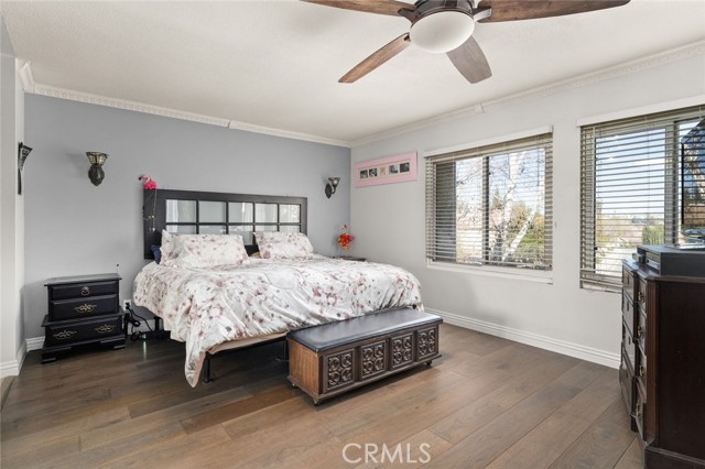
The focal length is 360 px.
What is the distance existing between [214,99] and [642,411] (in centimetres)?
418

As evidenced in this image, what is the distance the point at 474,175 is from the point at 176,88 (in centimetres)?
322

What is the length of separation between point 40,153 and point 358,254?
3.88m

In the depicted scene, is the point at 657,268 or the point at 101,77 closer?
the point at 657,268

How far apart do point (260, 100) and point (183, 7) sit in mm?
1607

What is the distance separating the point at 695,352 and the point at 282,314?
2.34 m

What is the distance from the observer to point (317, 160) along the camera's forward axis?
5402 millimetres

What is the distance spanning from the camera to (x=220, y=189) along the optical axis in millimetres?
4492

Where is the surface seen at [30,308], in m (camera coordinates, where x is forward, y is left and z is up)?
(3.41, 3.02, -0.70)

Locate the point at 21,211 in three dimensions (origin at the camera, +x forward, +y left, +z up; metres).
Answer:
(3.21, 2.92, 0.20)

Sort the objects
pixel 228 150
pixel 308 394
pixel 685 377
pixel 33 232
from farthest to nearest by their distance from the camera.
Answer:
pixel 228 150
pixel 33 232
pixel 308 394
pixel 685 377

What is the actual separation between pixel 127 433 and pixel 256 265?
1730mm

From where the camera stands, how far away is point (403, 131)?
4.86 m

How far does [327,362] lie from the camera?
2.41 meters

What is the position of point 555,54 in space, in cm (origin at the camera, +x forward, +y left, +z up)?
(279, -156, 138)

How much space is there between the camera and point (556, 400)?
246cm

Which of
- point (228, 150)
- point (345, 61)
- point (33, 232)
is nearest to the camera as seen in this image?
point (345, 61)

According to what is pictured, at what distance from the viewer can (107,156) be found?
12.1 feet

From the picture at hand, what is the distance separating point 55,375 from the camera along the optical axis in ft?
9.27

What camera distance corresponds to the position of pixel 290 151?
201 inches

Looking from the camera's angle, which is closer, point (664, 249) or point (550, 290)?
point (664, 249)

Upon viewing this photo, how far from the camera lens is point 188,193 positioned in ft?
13.9

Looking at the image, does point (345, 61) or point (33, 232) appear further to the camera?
point (33, 232)
